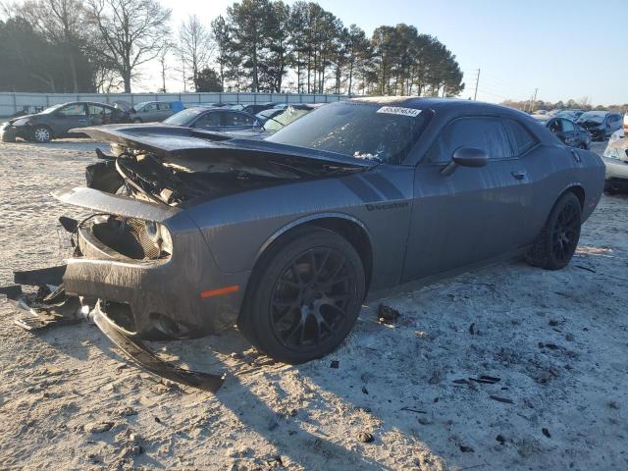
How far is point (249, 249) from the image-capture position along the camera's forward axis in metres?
2.59

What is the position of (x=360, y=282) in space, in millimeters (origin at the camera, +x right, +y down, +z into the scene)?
(298, 298, 3074)

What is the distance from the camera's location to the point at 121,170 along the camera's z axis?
3148mm

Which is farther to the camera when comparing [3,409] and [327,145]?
[327,145]

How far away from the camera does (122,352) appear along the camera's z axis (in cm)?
301

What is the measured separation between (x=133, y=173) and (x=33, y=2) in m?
57.0

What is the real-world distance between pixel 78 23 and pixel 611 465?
5808 centimetres

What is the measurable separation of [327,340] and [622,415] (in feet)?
5.54

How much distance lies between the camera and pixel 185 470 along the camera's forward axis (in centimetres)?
211

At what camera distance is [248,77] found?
55281 mm

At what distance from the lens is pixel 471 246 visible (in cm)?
384

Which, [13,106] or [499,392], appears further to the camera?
[13,106]

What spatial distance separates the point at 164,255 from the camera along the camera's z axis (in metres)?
2.50

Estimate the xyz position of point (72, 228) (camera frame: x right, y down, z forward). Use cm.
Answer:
(-185, -6, 366)

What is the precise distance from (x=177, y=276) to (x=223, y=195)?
0.50 metres

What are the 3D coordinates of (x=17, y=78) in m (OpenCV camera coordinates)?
(-29.85, -15.84, 48.28)

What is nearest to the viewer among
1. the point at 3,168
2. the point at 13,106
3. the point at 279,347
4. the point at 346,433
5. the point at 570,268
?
the point at 346,433

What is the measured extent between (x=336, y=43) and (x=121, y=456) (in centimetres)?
5966

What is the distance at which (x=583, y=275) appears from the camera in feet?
16.1

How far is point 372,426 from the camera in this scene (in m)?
2.45

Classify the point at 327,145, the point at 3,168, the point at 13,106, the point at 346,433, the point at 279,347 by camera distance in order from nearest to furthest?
1. the point at 346,433
2. the point at 279,347
3. the point at 327,145
4. the point at 3,168
5. the point at 13,106

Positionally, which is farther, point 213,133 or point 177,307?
point 213,133

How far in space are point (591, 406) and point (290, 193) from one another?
6.84ft
